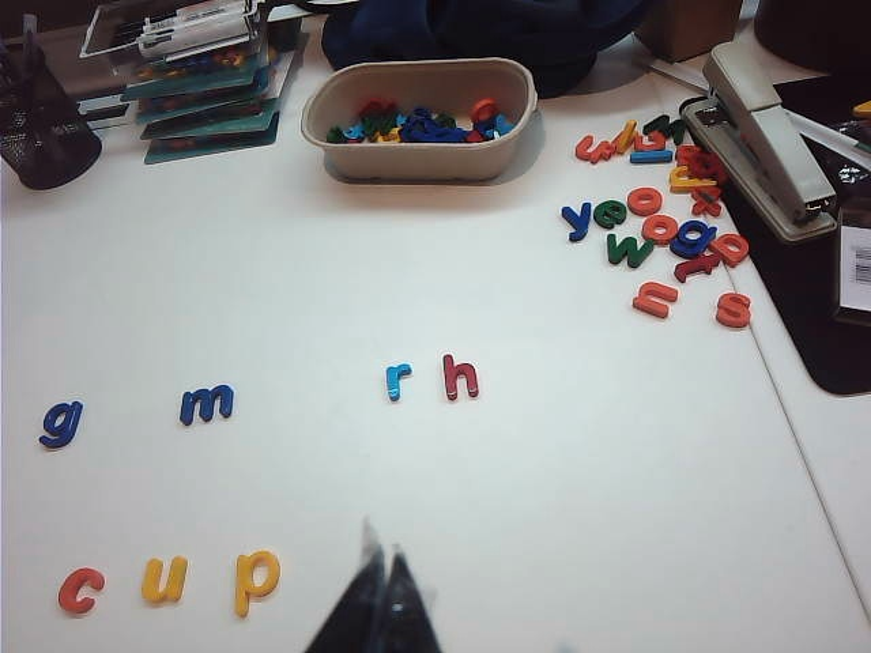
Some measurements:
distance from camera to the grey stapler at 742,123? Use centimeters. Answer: I'd estimate 44.2 cm.
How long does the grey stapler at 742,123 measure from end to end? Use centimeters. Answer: I'd say 15.3 cm.
